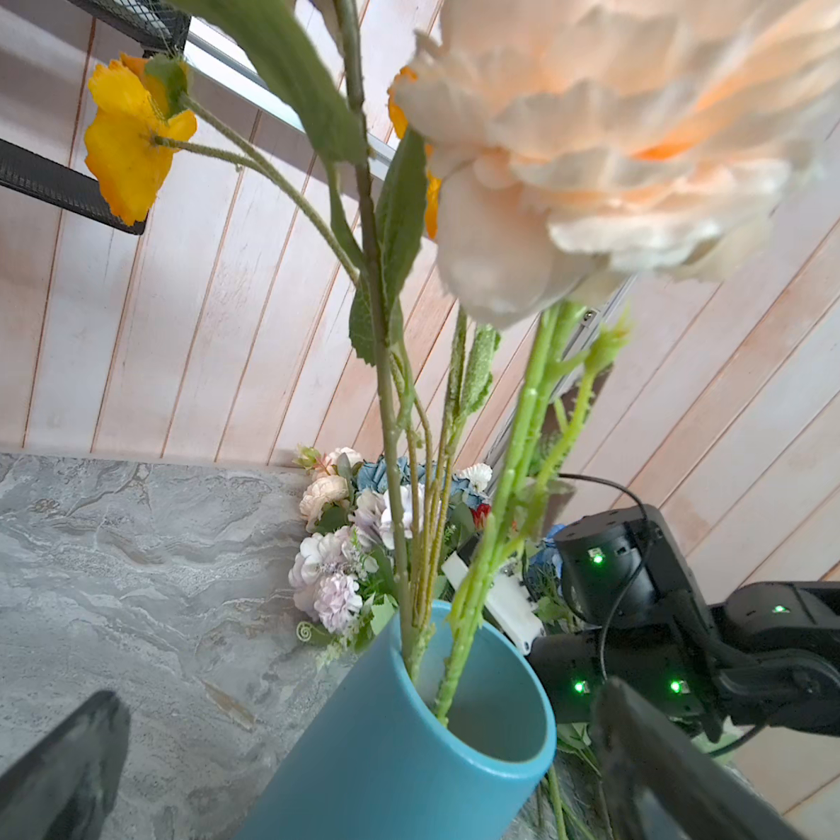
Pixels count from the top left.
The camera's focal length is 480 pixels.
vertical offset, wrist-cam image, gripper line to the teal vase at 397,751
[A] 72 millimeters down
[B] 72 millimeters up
A

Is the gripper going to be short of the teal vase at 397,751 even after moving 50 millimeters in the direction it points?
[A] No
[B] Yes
A

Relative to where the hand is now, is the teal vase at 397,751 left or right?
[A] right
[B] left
A

